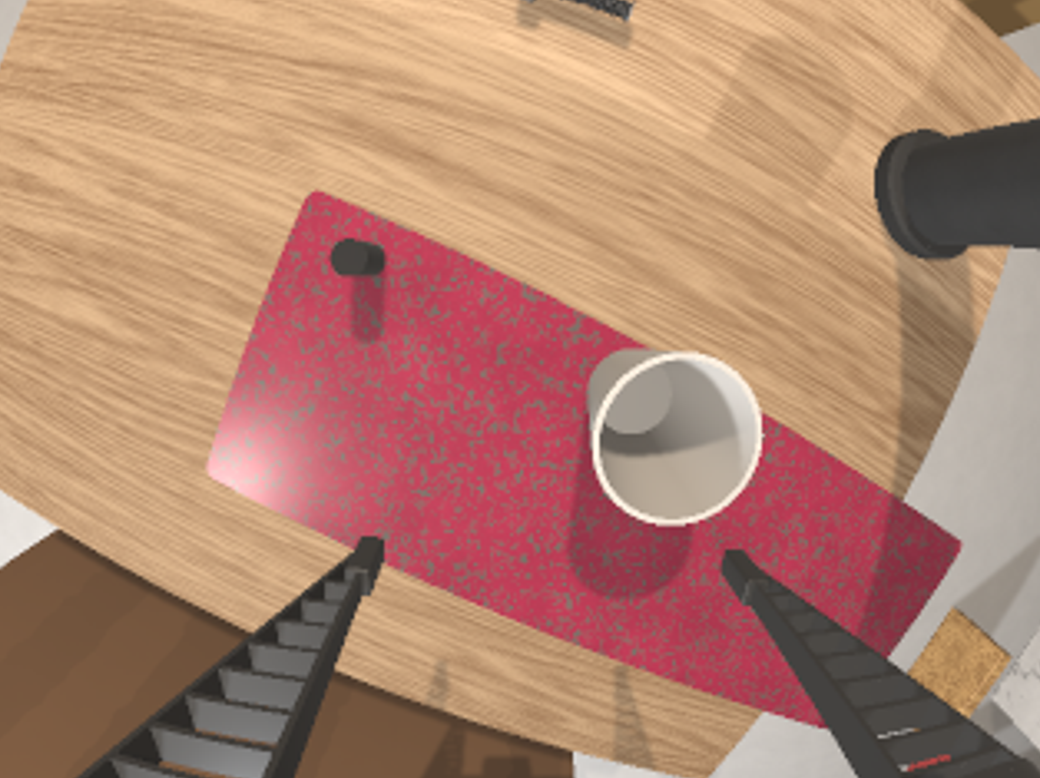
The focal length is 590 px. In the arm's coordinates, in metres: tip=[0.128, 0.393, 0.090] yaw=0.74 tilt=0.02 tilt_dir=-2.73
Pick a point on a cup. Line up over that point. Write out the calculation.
Cup: at (670, 435)
Where the gripper would land: (534, 417)
Gap right in the image ≈ 0.078 m
Gap up in the image ≈ -0.001 m
Image right, in the arm's axes = (cos(yaw), sin(yaw)) = (cos(0.74), sin(0.74)) = (0.738, 0.674)
Image up, in the arm's axes = (-sin(yaw), cos(yaw)) = (-0.674, 0.738)
Move = gap right × image right + gap up × image up = 0.078 × (0.738, 0.674) + (-0.001) × (-0.674, 0.738) = (0.058, 0.052) m
New position = tip + move = (0.128, 0.393) + (0.058, 0.052) = (0.186, 0.445) m
Distance to move = √(0.058² + 0.052²) = 0.078 m
Lined up before moving (within 0.02 m)? 0.078 ≥ 0.02, so no
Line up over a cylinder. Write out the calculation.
Cylinder: at (359, 259)
Where the gripper would land: (534, 417)
Gap right in the image ≈ -0.096 m
Gap up in the image ≈ 0.089 m
Image right, in the arm's axes = (cos(yaw), sin(yaw)) = (cos(0.74), sin(0.74)) = (0.738, 0.674)
Image up, in the arm's axes = (-sin(yaw), cos(yaw)) = (-0.674, 0.738)
Move = gap right × image right + gap up × image up = -0.096 × (0.738, 0.674) + 0.089 × (-0.674, 0.738) = (-0.131, 0.001) m
New position = tip + move = (0.128, 0.393) + (-0.131, 0.001) = (-0.003, 0.394) m
Distance to move = √((-0.131)² + 0.001²) = 0.131 m
Lined up before moving (within 0.02 m)? 0.131 ≥ 0.02, so no
